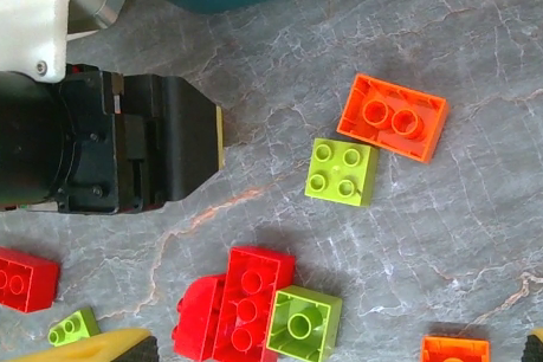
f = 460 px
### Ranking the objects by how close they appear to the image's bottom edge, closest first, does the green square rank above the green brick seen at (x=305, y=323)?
no

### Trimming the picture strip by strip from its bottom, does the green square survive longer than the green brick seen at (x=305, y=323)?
yes

